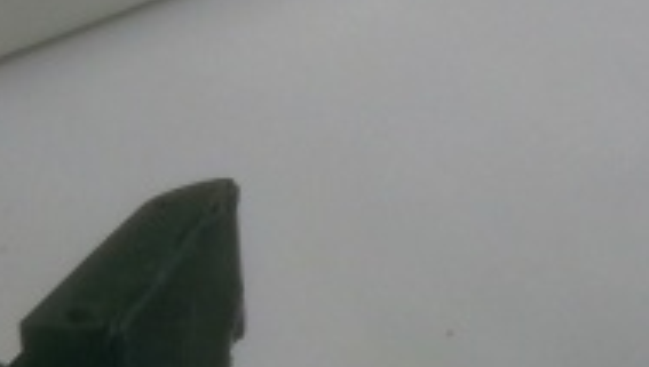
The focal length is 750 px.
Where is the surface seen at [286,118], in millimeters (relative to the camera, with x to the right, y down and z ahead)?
(-15, -28, 320)

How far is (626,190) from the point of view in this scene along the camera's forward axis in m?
0.265

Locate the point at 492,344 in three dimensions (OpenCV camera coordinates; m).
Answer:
(0.052, 0.049, 0.223)

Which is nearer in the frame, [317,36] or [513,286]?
[513,286]

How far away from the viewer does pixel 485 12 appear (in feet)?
1.216

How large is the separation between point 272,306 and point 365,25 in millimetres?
175

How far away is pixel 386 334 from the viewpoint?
231mm

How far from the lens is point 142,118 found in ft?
1.083

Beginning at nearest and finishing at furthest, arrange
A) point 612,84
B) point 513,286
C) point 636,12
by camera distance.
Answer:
point 513,286 → point 612,84 → point 636,12

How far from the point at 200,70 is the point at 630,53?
7.82 inches

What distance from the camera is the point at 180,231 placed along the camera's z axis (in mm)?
82

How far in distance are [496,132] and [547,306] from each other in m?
0.091

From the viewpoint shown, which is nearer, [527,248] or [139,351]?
[139,351]

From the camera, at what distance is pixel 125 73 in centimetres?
35.7

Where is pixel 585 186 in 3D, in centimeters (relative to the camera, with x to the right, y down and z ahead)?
(9.8, 0.1, 26.9)

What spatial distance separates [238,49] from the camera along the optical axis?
36.4 cm

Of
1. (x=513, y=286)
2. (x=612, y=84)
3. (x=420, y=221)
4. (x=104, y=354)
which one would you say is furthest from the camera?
(x=612, y=84)

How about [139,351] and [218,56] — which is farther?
[218,56]

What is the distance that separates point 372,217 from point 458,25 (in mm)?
138

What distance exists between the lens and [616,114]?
298mm

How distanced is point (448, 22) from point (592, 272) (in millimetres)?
171

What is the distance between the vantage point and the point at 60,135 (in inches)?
12.89

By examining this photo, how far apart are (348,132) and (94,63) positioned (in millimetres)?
135
